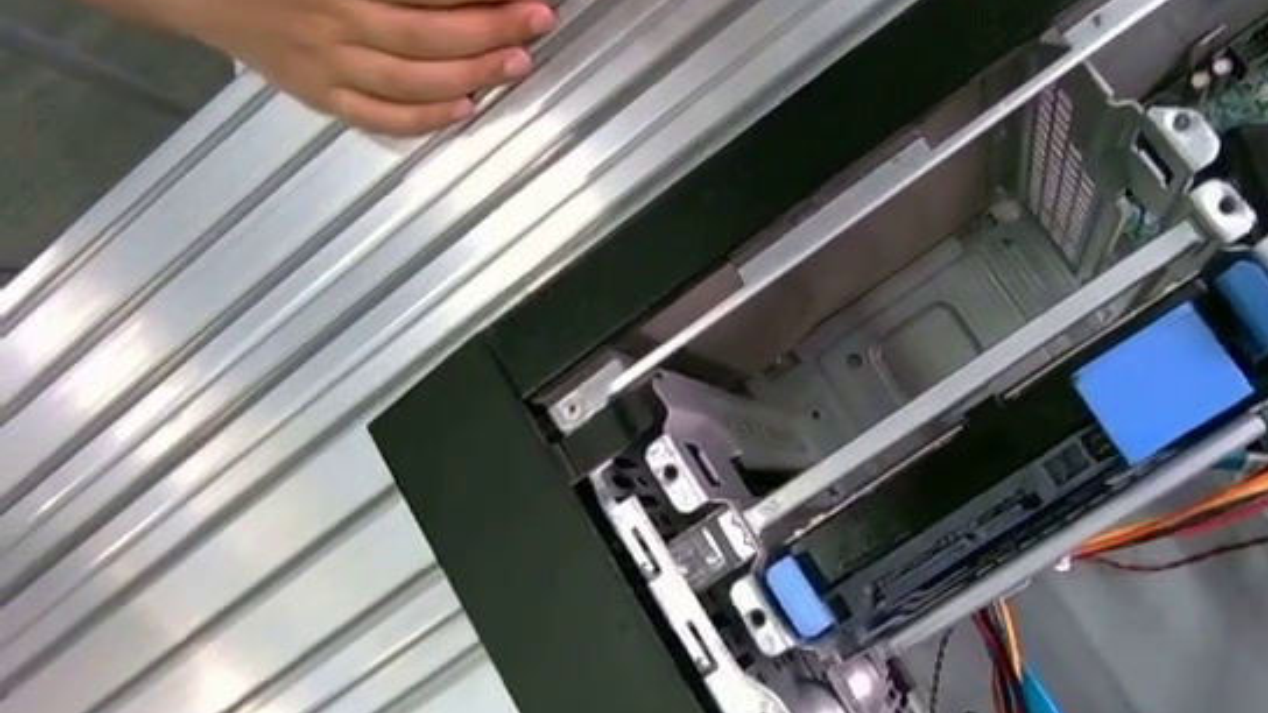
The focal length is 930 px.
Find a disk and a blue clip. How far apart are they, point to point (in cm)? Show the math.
Disk: pixel (1026, 502), depth: about 18.6 cm
Blue clip: pixel (798, 597), depth: about 18.7 cm
Gap in the image plane: about 5.0 cm
Depth gap = 18.7 - 18.6 = 0.1 cm
Total distance = sqrt(gap in the image plane^2 + depth gap^2) = sqrt(5.0^2 + 0.1^2) = 5.0 cm
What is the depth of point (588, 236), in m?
0.384
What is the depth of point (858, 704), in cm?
25.5
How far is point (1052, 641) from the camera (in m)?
0.327
